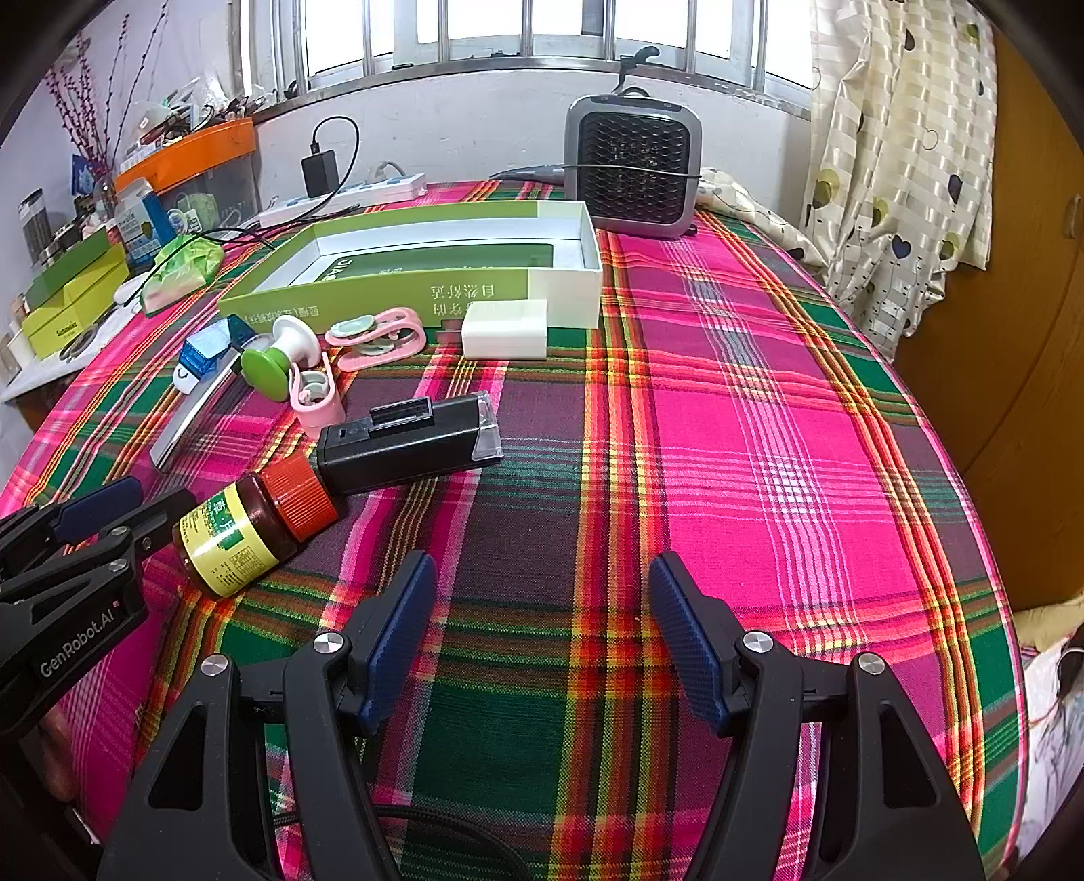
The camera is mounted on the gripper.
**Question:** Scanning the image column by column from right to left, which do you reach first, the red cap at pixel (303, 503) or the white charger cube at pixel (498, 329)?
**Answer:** the white charger cube

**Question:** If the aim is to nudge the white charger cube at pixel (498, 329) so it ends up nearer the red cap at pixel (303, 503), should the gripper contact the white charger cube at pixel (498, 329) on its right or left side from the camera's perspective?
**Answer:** right

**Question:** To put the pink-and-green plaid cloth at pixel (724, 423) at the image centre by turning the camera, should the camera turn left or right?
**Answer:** right

